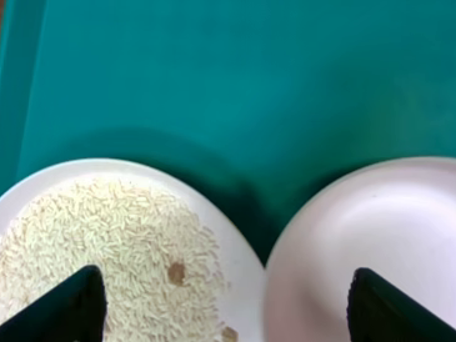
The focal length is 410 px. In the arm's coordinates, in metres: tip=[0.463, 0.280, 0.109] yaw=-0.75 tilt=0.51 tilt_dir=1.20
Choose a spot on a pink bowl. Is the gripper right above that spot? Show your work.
Pink bowl: at (441, 244)
Where the gripper would land: (270, 219)
Error right in the picture ≈ 0.078 m
Error up in the picture ≈ -0.007 m
Picture right, in the arm's axes = (cos(yaw), sin(yaw)) = (cos(-0.75), sin(-0.75)) = (0.732, -0.682)
Picture up, in the arm's axes = (-sin(yaw), cos(yaw)) = (0.682, 0.732)
Move = error right · picture right + error up · picture up = 0.078 · (0.732, -0.682) + (-0.007) · (0.682, 0.732) = (0.052, -0.058) m
New position = tip + move = (0.463, 0.280) + (0.052, -0.058) = (0.515, 0.222) m
Distance to move = √(0.052² + (-0.058)²) = 0.078 m
Lined up (within 0.02 m)? 0.078 ≥ 0.02, so no
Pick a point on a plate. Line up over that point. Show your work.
Plate: at (226, 245)
Where the gripper would land: (270, 219)
Error right in the picture ≈ -0.019 m
Error up in the picture ≈ -0.011 m
Picture right, in the arm's axes = (cos(yaw), sin(yaw)) = (cos(-0.75), sin(-0.75)) = (0.732, -0.682)
Picture up, in the arm's axes = (-sin(yaw), cos(yaw)) = (0.682, 0.732)
Move = error right · picture right + error up · picture up = -0.019 · (0.732, -0.682) + (-0.011) · (0.682, 0.732) = (-0.021, 0.005) m
New position = tip + move = (0.463, 0.280) + (-0.021, 0.005) = (0.442, 0.285) m
Distance to move = √((-0.021)² + 0.005²) = 0.022 m
Already lined up (within 0.02 m)? 0.022 ≥ 0.02, so no
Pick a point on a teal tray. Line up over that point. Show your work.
Teal tray: at (304, 43)
Where the gripper would land: (270, 219)
Error right in the picture ≈ 0.017 m
Error up in the picture ≈ 0.088 m
Picture right, in the arm's axes = (cos(yaw), sin(yaw)) = (cos(-0.75), sin(-0.75)) = (0.732, -0.682)
Picture up, in the arm's axes = (-sin(yaw), cos(yaw)) = (0.682, 0.732)
Move = error right · picture right + error up · picture up = 0.017 · (0.732, -0.682) + 0.088 · (0.682, 0.732) = (0.072, 0.053) m
New position = tip + move = (0.463, 0.280) + (0.072, 0.053) = (0.535, 0.333) m
Distance to move = √(0.072² + 0.053²) = 0.089 m
Already lined up (within 0.02 m)? 0.089 ≥ 0.02, so no
